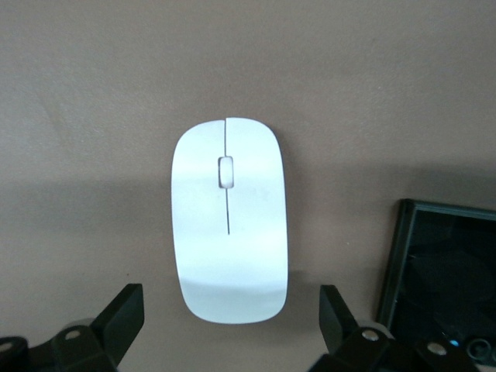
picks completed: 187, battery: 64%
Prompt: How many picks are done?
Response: 187 picks have been completed.

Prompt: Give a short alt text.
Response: A white computer mouse between two black gripper fingers, with a dark, glossy device at the right edge.

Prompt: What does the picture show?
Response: It shows a white mouse with a scroll wheel lying on a plain surface, with black gripper fingers at the bottom and part of a black device on the right.

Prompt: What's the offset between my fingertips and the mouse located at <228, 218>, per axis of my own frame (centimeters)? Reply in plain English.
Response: Looks like 0.0 cm left, 5.0 cm up and 1.6 cm back.

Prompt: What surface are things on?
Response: They are on a plain, smooth grey-brown surface.

